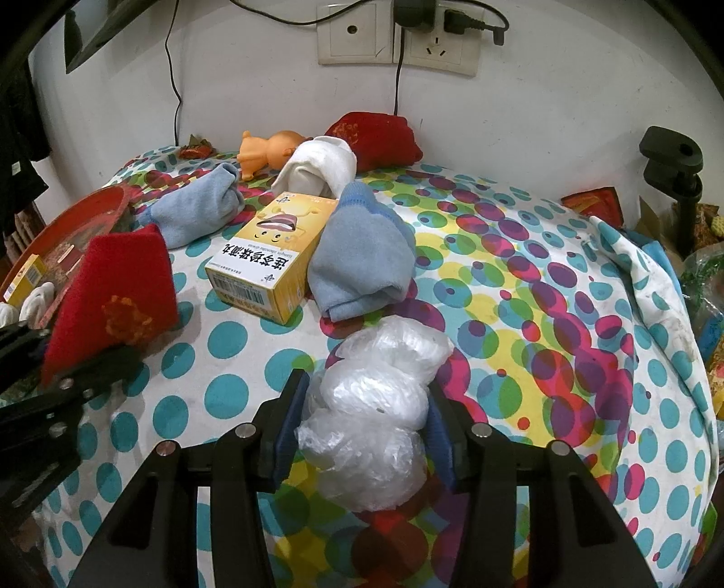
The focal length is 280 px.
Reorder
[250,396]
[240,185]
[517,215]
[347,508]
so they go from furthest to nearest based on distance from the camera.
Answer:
[240,185] > [517,215] > [250,396] > [347,508]

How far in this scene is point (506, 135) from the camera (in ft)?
0.74

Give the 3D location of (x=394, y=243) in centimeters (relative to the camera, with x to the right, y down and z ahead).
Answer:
(1.7, -3.2, 13.6)

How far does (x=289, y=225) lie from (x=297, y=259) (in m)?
0.03

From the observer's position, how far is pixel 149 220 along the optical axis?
6.97 inches

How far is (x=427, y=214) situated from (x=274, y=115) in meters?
0.25

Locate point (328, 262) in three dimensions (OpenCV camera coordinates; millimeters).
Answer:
(-16, -22, 139)

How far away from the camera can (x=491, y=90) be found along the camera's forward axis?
194 millimetres

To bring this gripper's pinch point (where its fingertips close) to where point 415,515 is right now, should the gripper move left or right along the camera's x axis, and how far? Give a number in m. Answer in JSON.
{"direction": "right", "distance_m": 0.021}

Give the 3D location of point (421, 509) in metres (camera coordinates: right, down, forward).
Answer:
(0.025, 0.083, 0.090)

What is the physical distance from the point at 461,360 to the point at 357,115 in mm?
238

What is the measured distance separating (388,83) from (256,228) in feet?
0.72

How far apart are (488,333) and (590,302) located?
103mm

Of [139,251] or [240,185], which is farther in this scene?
[240,185]

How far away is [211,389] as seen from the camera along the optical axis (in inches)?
4.85

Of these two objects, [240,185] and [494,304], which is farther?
[240,185]

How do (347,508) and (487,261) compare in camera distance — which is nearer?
(347,508)

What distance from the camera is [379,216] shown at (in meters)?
0.14

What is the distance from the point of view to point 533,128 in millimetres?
205

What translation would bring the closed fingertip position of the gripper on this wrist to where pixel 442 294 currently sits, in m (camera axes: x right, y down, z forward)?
(0.047, -0.044, 0.033)

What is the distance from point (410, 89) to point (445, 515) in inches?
13.43

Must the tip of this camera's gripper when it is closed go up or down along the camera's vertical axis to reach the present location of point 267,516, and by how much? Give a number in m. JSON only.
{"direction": "down", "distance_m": 0.050}

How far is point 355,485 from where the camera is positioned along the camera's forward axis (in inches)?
3.04

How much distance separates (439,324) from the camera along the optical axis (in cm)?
14.8

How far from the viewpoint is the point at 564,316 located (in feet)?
0.49

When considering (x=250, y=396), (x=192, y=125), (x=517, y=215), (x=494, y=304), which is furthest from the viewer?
(x=192, y=125)

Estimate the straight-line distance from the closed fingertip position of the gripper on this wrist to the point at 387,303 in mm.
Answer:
42
